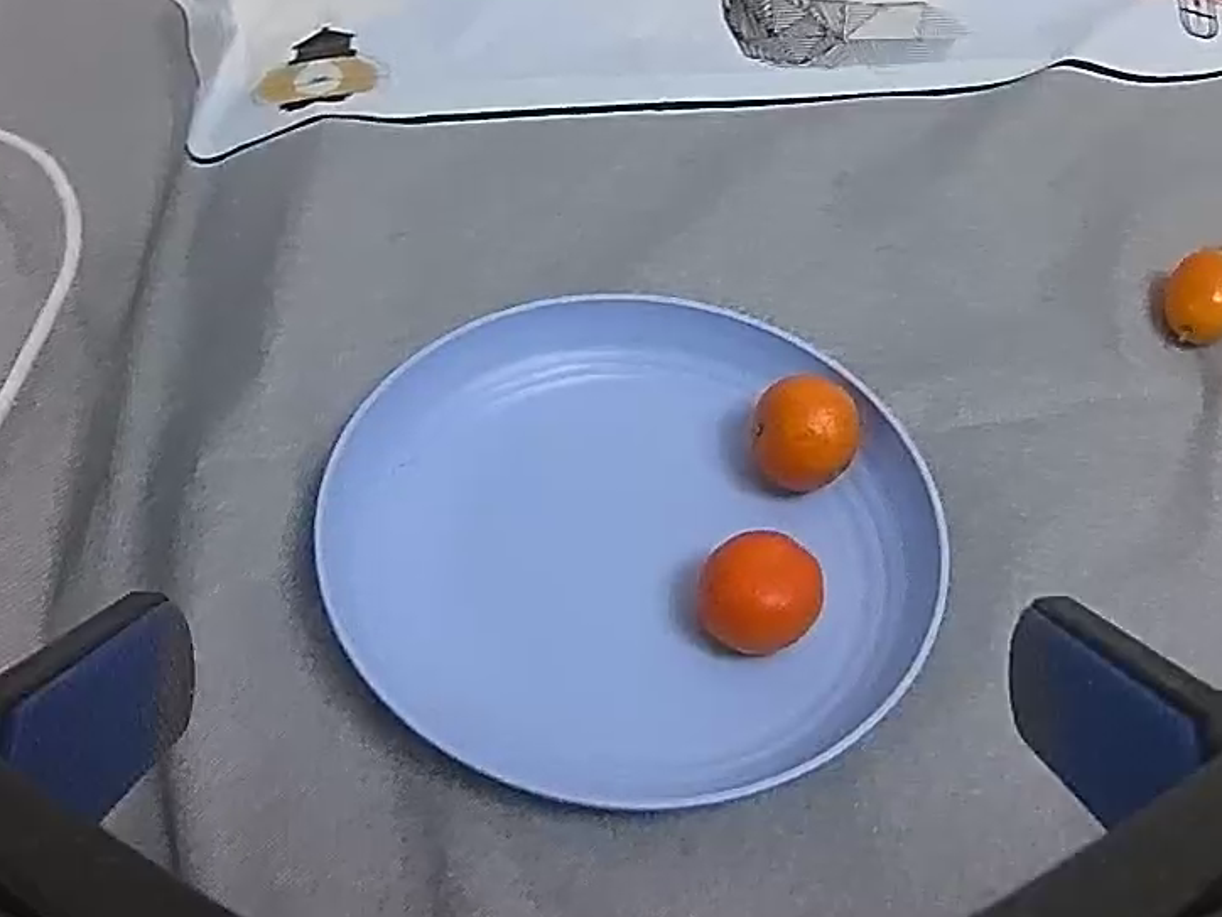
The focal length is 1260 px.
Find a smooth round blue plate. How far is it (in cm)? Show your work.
Position in the image: (471, 527)
Opposite edges: (313, 529), (949, 578)
Size in pixels = √((949 - 313)² + (578 - 529)²) = 638 px
True size ≈ 19.7 cm
Distance from the camera = focal length · true size / size in pixels = 1260 · 19.7 / 638 = 38.9 cm
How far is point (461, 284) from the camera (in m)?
0.485
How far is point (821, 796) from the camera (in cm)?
33.8
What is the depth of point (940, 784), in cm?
34.1
